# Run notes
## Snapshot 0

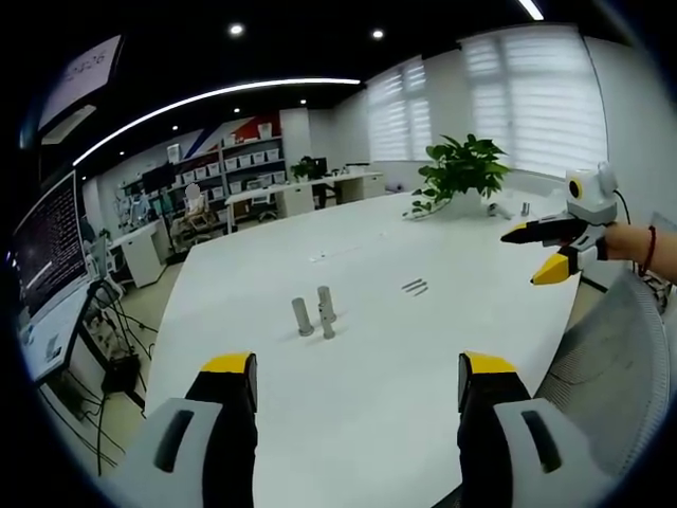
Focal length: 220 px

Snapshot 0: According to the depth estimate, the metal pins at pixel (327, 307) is 36.5 cm from the camera.
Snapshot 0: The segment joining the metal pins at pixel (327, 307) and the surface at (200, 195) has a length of 448.3 cm.
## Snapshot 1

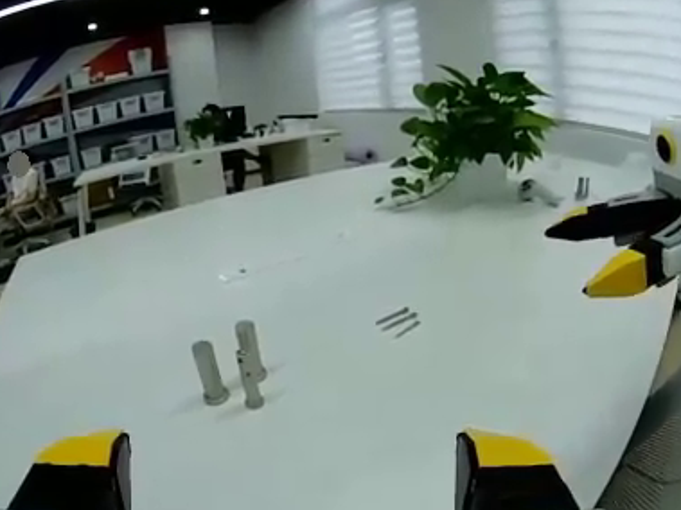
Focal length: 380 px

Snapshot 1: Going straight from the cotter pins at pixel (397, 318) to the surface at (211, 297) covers 27.6 cm.
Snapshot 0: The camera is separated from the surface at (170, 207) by 288.4 cm.
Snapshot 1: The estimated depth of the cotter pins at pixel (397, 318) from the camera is 46.7 cm.
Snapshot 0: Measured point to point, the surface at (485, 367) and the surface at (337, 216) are 99.2 cm apart.
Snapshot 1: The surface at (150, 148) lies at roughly 460.7 cm from the camera.
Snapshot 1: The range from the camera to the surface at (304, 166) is 345.9 cm.
